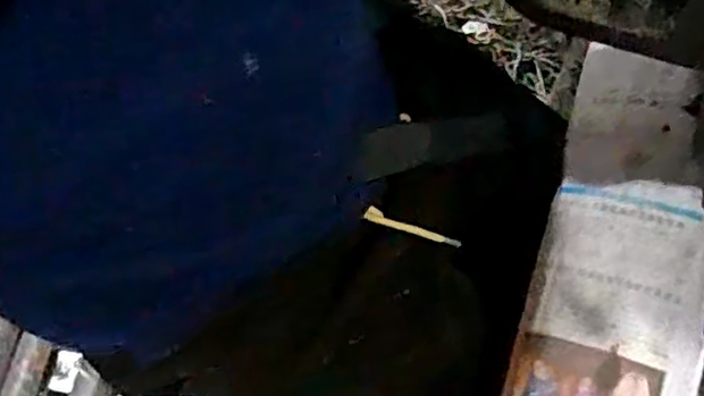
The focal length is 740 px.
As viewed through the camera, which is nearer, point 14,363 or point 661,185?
point 661,185

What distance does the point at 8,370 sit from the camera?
642 millimetres

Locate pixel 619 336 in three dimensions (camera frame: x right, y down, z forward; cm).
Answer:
(17.2, 8.8, 47.0)

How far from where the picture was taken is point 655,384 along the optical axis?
0.454 m

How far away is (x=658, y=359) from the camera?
1.509 feet

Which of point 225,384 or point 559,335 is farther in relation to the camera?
point 225,384

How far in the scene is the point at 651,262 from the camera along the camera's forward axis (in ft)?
1.579

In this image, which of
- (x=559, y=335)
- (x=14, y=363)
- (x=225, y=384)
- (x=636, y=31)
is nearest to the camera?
(x=636, y=31)

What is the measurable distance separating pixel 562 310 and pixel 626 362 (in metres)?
0.052

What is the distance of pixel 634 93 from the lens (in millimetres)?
534

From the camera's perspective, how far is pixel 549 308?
0.497 m

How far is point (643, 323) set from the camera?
46.9cm

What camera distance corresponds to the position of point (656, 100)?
1.706ft

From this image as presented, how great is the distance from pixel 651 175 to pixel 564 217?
0.067 metres

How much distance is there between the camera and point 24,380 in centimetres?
63.9

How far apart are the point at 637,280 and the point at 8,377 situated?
0.498 metres

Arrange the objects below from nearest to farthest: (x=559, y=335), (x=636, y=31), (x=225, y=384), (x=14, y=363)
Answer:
(x=636, y=31)
(x=559, y=335)
(x=225, y=384)
(x=14, y=363)

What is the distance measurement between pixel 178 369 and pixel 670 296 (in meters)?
0.328

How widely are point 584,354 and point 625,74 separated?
214 millimetres

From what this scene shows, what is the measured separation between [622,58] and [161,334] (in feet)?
1.264

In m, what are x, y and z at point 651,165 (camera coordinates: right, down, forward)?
(0.214, -0.024, 0.512)

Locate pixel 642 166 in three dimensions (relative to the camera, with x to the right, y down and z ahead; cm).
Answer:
(20.8, -2.3, 51.2)

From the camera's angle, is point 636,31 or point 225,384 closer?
point 636,31
